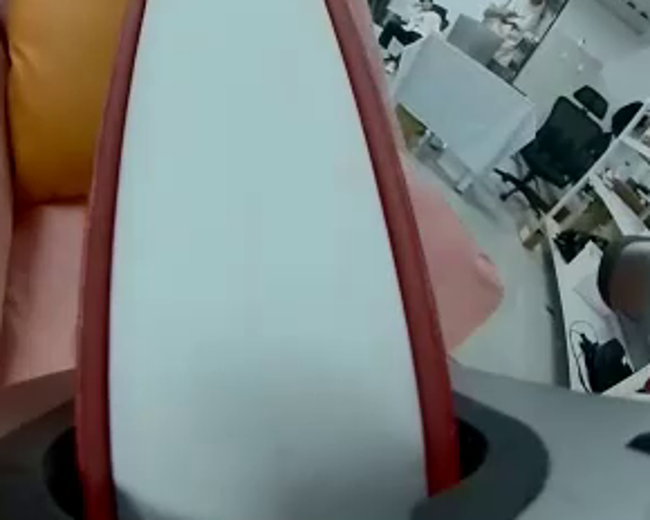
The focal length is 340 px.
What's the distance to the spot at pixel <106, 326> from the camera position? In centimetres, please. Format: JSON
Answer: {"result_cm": 5}
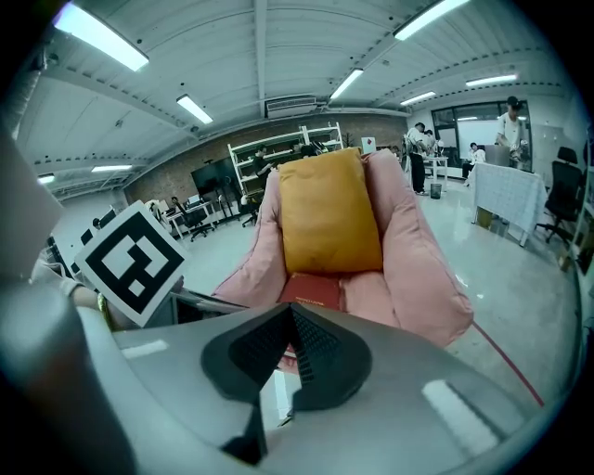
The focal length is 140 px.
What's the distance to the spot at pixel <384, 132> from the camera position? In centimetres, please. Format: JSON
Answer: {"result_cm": 375}
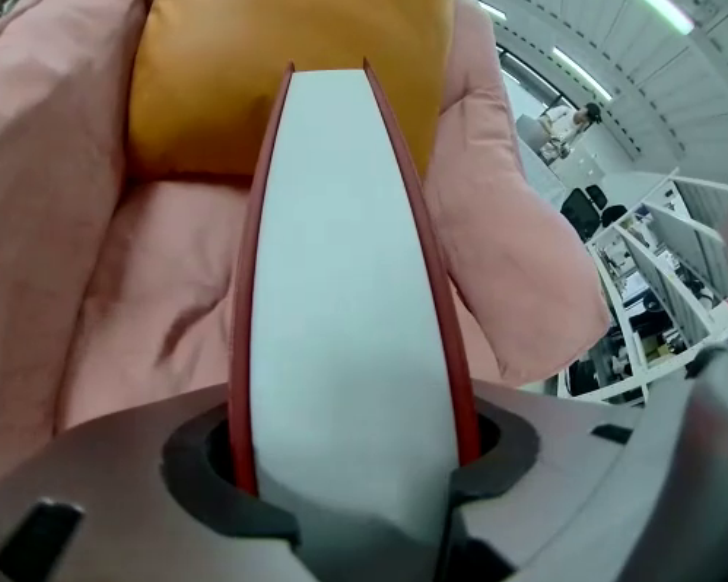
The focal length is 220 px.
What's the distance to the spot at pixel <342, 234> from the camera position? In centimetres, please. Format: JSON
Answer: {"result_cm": 8}
